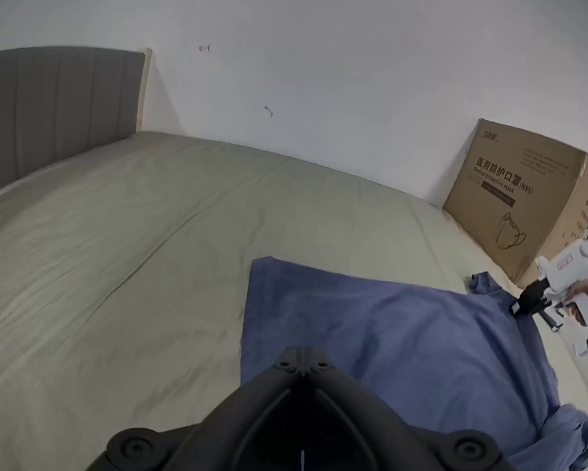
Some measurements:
Given the point at 270,102 and the point at 313,297, return the one closer to the camera.
point at 313,297

What is the depth value of the point at 429,220 (cm)? Number only.
78

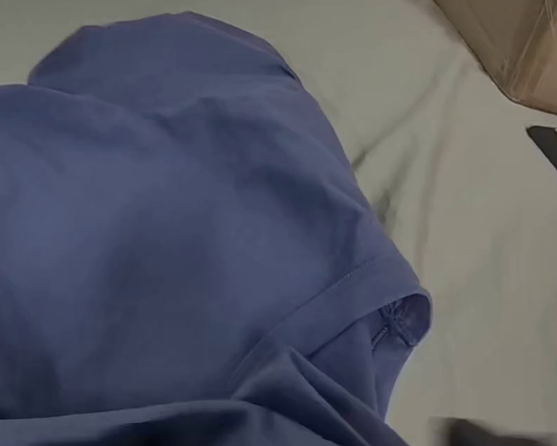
Given the point at 499,310 and the point at 488,222, return the one closer to the camera.
point at 499,310

What is the depth value of the point at 363,120 (cm)? Number only.
26

